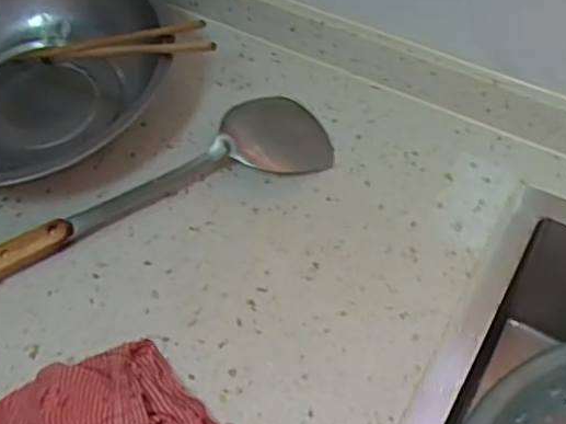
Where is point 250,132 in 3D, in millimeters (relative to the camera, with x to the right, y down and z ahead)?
(-31, -75, 624)

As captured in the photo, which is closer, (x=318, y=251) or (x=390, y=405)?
(x=390, y=405)

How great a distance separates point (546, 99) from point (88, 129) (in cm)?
41.9

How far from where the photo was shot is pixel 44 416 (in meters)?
0.465

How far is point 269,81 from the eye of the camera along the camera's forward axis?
26.16 inches

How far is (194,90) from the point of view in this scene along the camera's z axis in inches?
25.63

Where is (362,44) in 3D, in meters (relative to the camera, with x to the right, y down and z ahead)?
(0.075, -0.156, 0.620)

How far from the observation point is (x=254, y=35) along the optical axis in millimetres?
684

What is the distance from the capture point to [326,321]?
52.8 cm

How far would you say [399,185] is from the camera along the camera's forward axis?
58.5 cm

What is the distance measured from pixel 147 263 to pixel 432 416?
25.8cm

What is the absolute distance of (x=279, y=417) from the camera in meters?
0.492

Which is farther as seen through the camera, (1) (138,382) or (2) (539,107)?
(2) (539,107)

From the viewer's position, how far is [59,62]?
679 mm

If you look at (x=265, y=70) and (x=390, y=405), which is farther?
(x=265, y=70)

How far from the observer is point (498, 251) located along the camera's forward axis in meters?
0.555

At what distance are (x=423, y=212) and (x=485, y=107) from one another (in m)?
0.115

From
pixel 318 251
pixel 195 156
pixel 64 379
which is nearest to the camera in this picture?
pixel 64 379

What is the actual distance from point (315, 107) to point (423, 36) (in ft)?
0.394

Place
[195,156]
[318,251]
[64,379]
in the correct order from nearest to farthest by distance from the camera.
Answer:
[64,379]
[318,251]
[195,156]

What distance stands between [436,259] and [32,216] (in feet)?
1.157

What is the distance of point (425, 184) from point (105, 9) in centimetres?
35.1

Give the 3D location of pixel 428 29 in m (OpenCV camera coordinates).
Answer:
(0.127, -0.159, 0.579)
